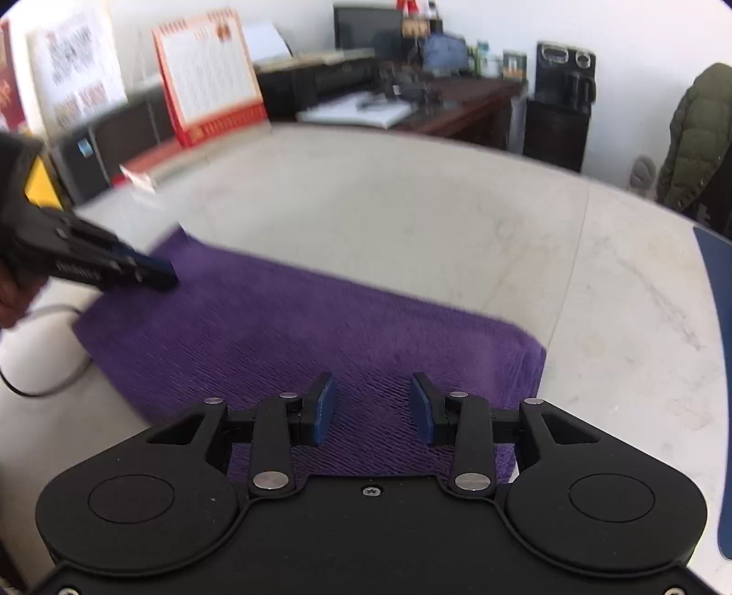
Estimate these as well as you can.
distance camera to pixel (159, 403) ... 171 millimeters
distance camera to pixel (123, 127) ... 489 millimeters
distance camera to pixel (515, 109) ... 1455 millimeters
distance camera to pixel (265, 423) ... 77 millimeters
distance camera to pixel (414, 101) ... 764 millimeters
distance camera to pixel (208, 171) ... 485 millimeters
